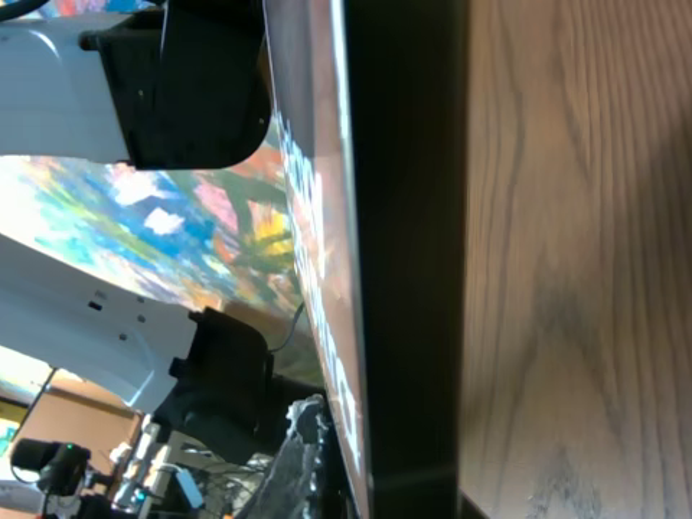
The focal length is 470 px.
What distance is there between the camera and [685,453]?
175 millimetres

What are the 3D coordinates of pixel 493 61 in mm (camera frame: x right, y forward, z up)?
(145, 460, 195)

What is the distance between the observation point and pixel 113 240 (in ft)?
4.766

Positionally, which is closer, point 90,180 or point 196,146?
point 196,146

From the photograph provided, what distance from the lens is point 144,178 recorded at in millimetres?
1145

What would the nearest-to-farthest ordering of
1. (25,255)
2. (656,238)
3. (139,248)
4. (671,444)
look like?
(671,444), (656,238), (25,255), (139,248)

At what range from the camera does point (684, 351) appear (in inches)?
7.45

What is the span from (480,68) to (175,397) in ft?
1.384

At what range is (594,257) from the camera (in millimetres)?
250

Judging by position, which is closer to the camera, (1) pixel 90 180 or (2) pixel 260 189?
(2) pixel 260 189

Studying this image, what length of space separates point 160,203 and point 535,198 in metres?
1.110

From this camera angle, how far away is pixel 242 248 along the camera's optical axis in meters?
1.341

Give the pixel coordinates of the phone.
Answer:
(405, 260)

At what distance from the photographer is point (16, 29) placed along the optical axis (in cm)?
18.2

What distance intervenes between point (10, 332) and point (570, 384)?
0.313 metres

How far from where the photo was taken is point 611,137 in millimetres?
272

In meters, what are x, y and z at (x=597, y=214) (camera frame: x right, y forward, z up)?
(0.139, 0.259, 0.025)

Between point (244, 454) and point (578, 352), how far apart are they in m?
0.235
